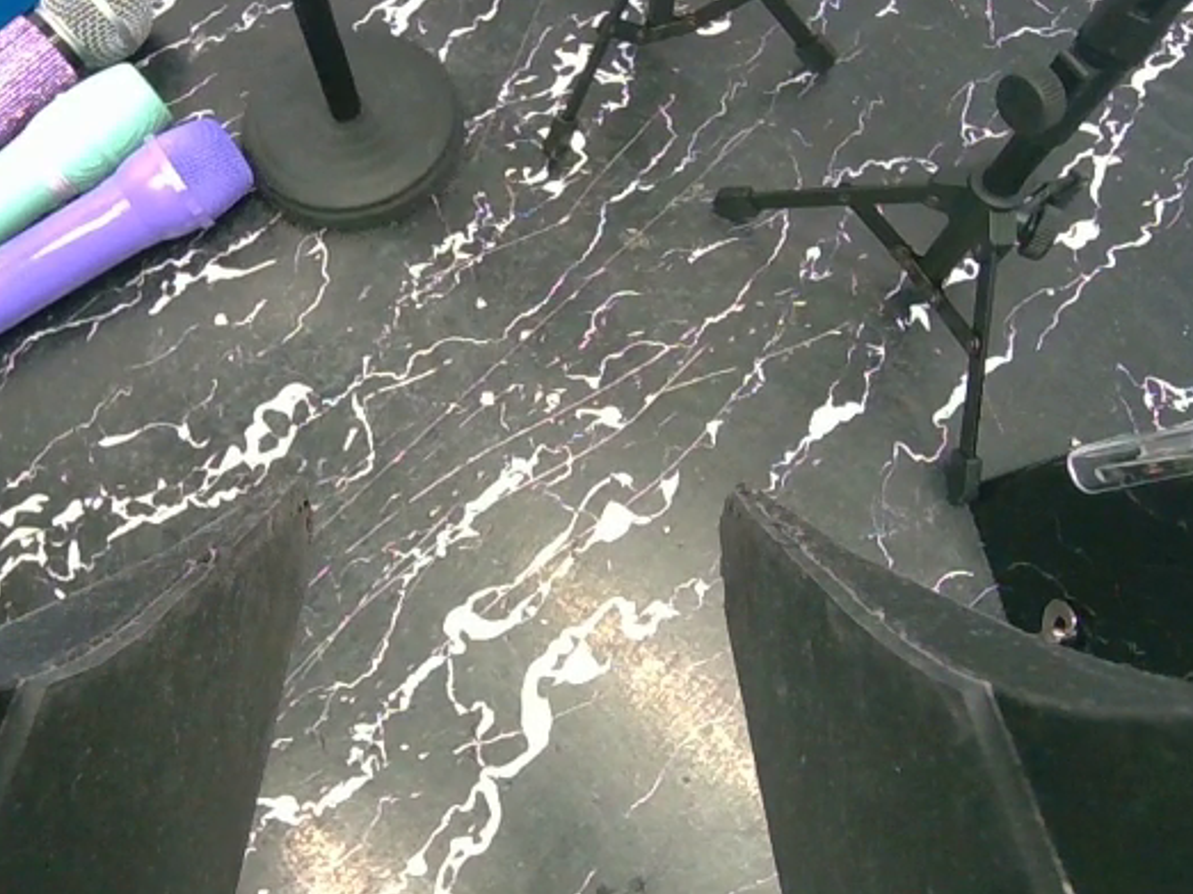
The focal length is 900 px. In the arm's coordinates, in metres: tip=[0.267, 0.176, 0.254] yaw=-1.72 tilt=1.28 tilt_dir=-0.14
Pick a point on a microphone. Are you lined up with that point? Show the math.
Microphone: pixel (186, 177)
Spot straight below the gripper: (537, 670)
Error right in the picture: about -0.162 m
Error up in the picture: about 0.216 m
Picture right, in the arm's axes = (cos(yaw), sin(yaw)) = (cos(-1.72), sin(-1.72)) = (-0.149, -0.989)
Picture up, in the arm's axes = (-sin(yaw), cos(yaw)) = (0.989, -0.149)
Move = error right * picture right + error up * picture up = -0.162 * (-0.149, -0.989) + 0.216 * (0.989, -0.149) = (0.238, 0.128) m
Target = tip + move = (0.267, 0.176) + (0.238, 0.128) = (0.505, 0.304) m
Distance to move = sqrt(0.238^2 + 0.128^2) = 0.270 m
Lined up (within 0.02 m)? 0.270 >= 0.02, so no
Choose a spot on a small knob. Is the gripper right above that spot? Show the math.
Small knob: pixel (1029, 97)
Spot straight below the gripper: (537, 670)
Error right in the picture: about 0.159 m
Error up in the picture: about 0.153 m
Picture right, in the arm's axes = (cos(yaw), sin(yaw)) = (cos(-1.72), sin(-1.72)) = (-0.149, -0.989)
Picture up, in the arm's axes = (-sin(yaw), cos(yaw)) = (0.989, -0.149)
Move = error right * picture right + error up * picture up = 0.159 * (-0.149, -0.989) + 0.153 * (0.989, -0.149) = (0.128, -0.180) m
Target = tip + move = (0.267, 0.176) + (0.128, -0.180) = (0.395, -0.004) m
Distance to move = sqrt(0.128^2 + (-0.180)^2) = 0.221 m
Lined up (within 0.02 m)? 0.221 >= 0.02, so no
